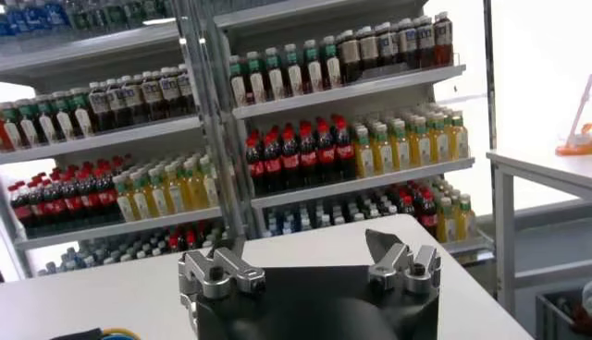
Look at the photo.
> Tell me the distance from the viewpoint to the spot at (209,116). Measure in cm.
105.2 centimetres
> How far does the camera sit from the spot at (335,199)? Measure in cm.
142.5 centimetres
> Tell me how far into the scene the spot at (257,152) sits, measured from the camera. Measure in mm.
1199 millimetres
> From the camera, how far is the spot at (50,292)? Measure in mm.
622 millimetres
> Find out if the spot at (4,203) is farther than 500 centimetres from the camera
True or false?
false
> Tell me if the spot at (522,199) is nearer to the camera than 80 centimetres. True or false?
false
